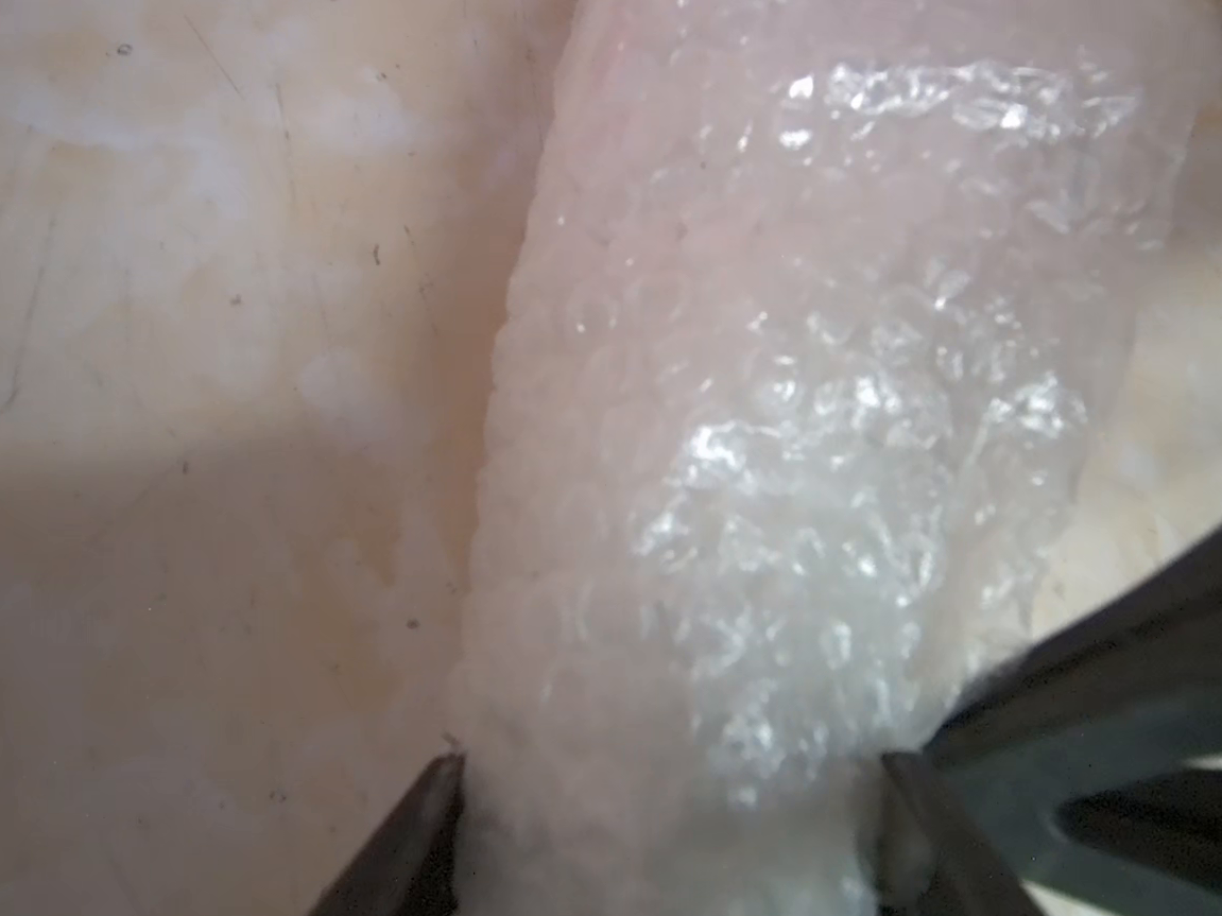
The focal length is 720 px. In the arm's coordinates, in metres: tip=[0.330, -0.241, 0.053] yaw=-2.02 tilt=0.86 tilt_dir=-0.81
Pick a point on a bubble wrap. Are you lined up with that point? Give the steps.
Bubble wrap: at (889, 71)
Spot straight below the gripper: (665, 794)
Gap right in the picture ~ 0.016 m
Gap up in the picture ~ 0.083 m
Picture right, in the arm's axes = (cos(yaw), sin(yaw)) = (cos(-2.02), sin(-2.02)) = (-0.434, -0.901)
Picture up, in the arm's axes = (-sin(yaw), cos(yaw)) = (0.901, -0.434)
Move = gap right * picture right + gap up * picture up = 0.016 * (-0.434, -0.901) + 0.083 * (0.901, -0.434) = (0.068, -0.050) m
New position = tip + move = (0.330, -0.241) + (0.068, -0.050) = (0.398, -0.291) m
Distance to move = sqrt(0.068**2 + (-0.050)**2) = 0.084 m
Lined up (within 0.02 m)? 0.084 >= 0.02, so no
